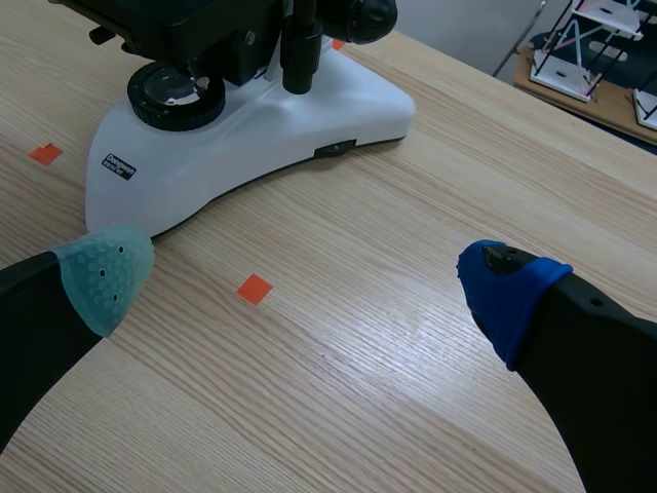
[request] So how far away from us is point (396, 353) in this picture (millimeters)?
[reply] It's 295 millimeters away.
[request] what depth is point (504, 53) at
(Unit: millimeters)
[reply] About 1300 millimeters from the camera.
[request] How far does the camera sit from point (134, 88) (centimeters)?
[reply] Looks like 26.9 centimeters.
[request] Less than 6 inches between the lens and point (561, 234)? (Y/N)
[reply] N
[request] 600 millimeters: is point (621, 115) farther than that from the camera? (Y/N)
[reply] Y
